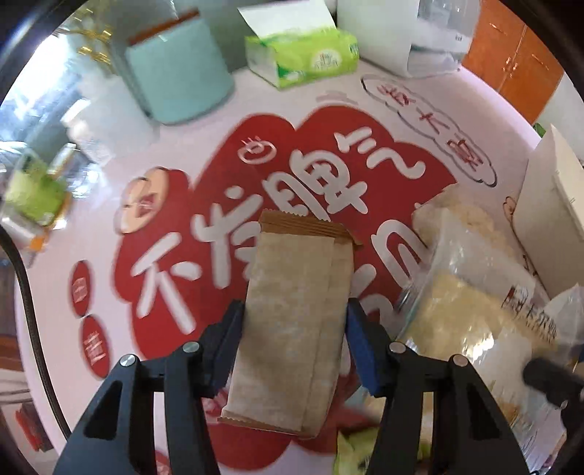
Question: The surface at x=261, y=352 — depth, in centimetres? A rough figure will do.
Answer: About 10 cm.

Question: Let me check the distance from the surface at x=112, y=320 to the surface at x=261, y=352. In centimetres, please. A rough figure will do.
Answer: ~14 cm

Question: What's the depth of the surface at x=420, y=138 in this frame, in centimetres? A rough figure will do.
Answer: Looks like 18 cm.

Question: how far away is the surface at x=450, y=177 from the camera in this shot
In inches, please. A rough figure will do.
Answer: 6 in from the camera.

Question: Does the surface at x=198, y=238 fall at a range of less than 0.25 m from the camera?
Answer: yep

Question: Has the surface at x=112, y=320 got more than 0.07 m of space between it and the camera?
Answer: yep

